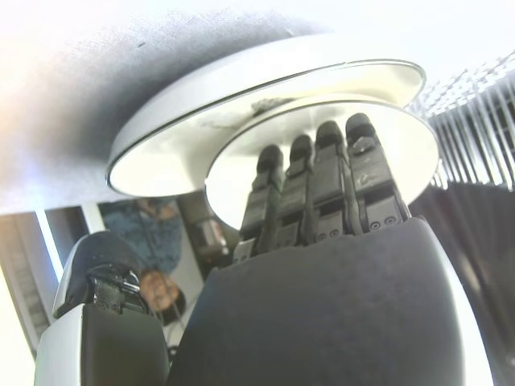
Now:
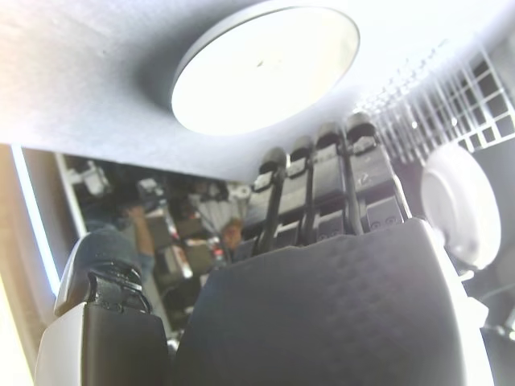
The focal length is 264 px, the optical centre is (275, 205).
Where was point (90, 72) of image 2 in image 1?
[0, 165]
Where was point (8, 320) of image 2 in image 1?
[22, 349]
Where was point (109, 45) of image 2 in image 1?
[2, 140]
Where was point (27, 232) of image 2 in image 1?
[39, 254]
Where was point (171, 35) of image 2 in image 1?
[97, 110]
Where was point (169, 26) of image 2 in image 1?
[85, 103]
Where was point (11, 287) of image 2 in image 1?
[23, 316]
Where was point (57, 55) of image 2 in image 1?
out of view
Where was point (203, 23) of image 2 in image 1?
[143, 88]
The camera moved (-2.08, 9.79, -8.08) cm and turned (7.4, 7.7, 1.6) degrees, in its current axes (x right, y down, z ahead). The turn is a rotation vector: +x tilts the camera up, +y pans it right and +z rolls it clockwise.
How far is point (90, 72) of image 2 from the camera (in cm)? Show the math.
Same point in image 1: (0, 165)
Lens distortion: too large to triangulate
Depth ≈ 19.4 cm
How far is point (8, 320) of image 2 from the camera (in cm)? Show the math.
Same point in image 1: (22, 349)
Lens distortion: too large to triangulate
Depth ≈ 37.2 cm
